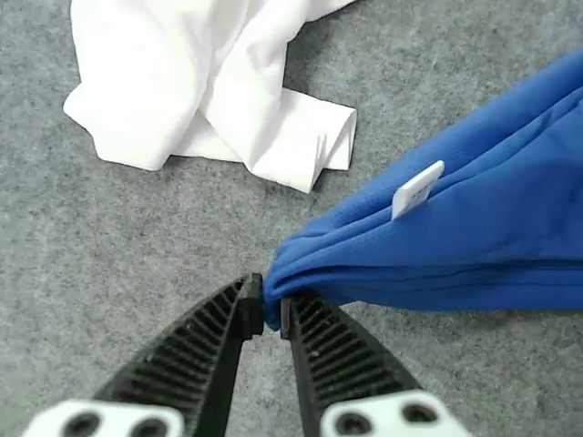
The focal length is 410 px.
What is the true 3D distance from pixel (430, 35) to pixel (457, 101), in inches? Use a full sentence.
Pixel (430, 35) and pixel (457, 101) are 1.3 inches apart.
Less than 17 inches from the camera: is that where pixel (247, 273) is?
Yes
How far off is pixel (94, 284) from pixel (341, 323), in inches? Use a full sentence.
The distance from pixel (341, 323) to pixel (94, 284) is 6.2 inches.
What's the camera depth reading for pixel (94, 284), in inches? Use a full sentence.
Pixel (94, 284) lies at roughly 8.5 inches from the camera.
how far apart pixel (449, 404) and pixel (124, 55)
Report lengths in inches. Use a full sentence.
The vector from pixel (449, 404) to pixel (124, 55) has a length of 8.4 inches.
